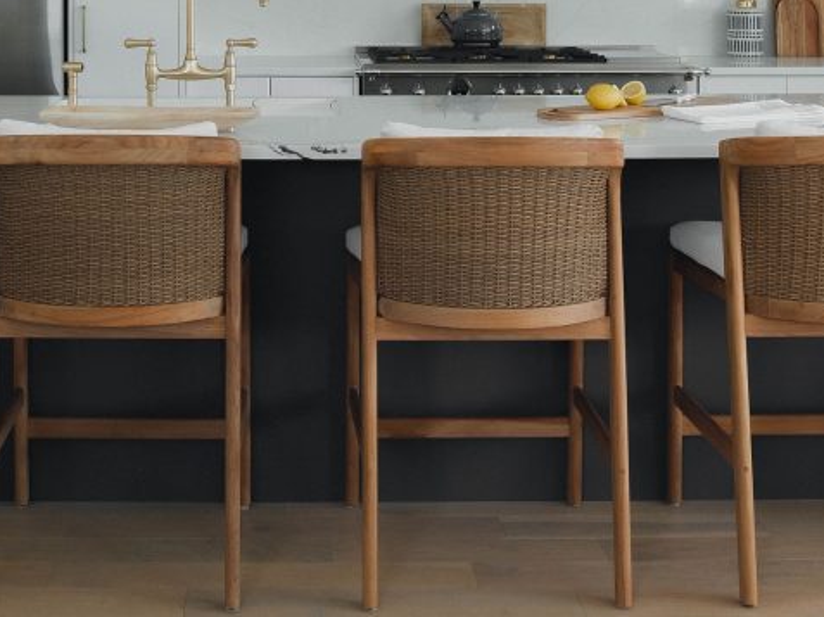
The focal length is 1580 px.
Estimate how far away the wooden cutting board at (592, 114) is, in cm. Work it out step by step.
Edges: (537, 113), (662, 113)
Actual size ≈ 27.6 cm
Apparent size = 662 - 537 = 125 px
Distance = focal length * actual size / apparent size = 1580 * 27.6 / 125 = 348.9 cm
